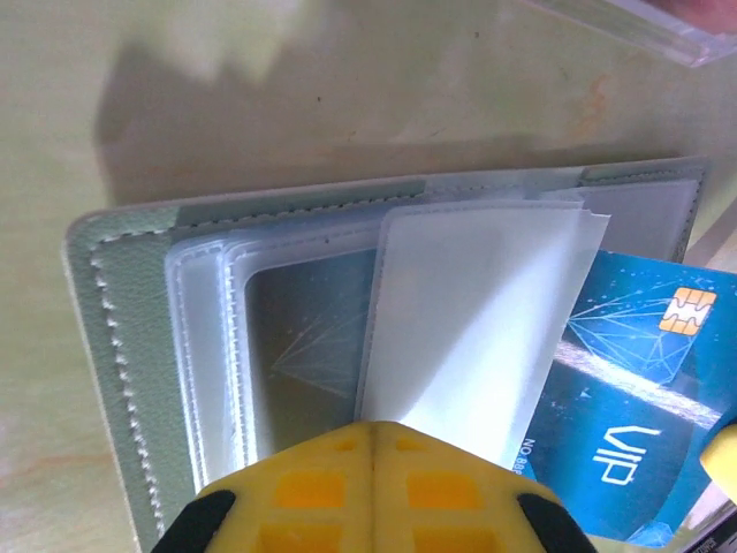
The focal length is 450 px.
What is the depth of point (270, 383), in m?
0.076
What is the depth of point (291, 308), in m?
0.073
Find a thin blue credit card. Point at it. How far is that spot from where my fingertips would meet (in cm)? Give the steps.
Where the fingertips would meet: at (373, 417), depth ≈ 9.5 cm
Thin blue credit card: at (640, 385), depth ≈ 10.7 cm
Forward = object depth − fingertip depth = 10.7 − 9.5 = 1.2 cm
Right of the fingertips ≈ 6.4 cm
Down from the fingertips ≈ -0.4 cm
Total distance = √(forward² + right² + down²) = √(1.2² + 6.4² + (-0.4)²) = 6.5 cm
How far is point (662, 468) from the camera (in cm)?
11.6
